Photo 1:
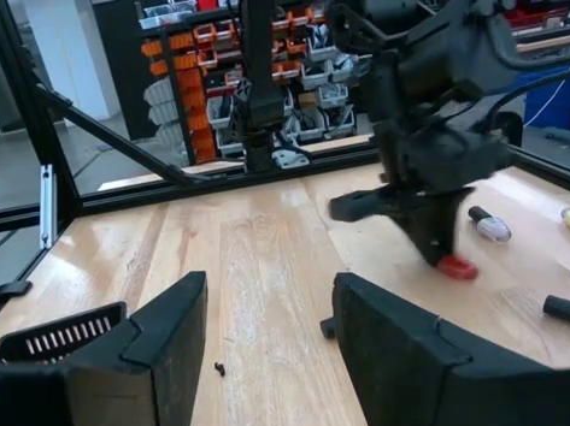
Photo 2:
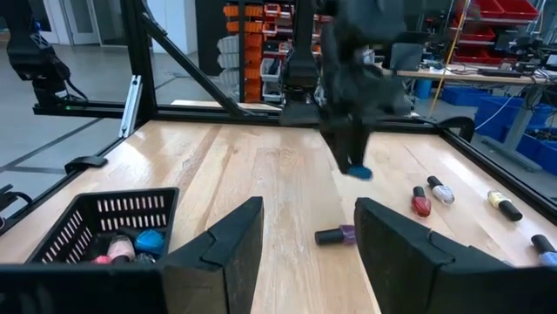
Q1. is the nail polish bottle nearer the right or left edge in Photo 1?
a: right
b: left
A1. a

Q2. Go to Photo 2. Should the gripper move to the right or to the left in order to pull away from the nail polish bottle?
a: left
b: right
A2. b

